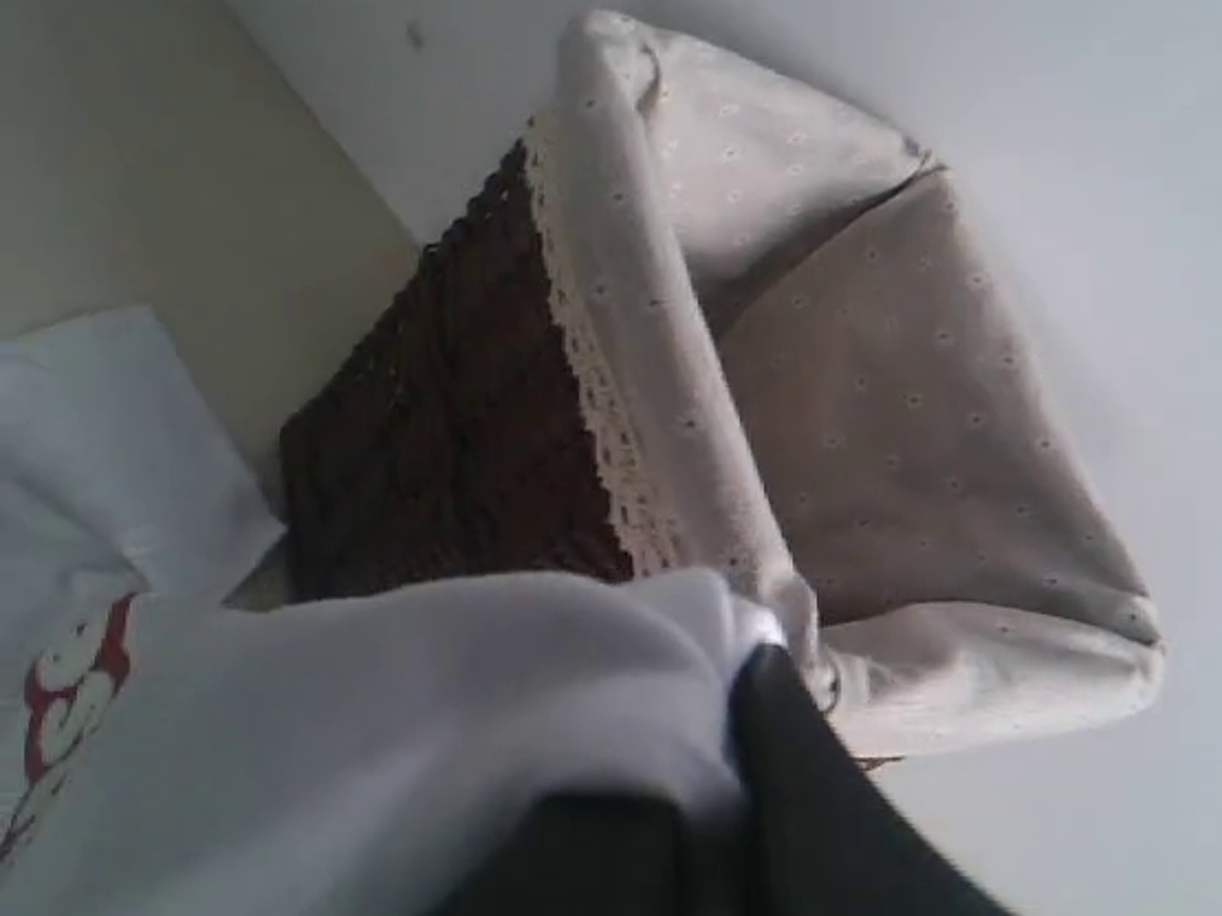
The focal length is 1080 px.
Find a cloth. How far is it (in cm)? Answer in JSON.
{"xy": [820, 423], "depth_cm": 57.3}
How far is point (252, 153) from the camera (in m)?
0.765
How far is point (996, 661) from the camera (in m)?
0.386
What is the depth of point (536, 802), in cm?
8.7
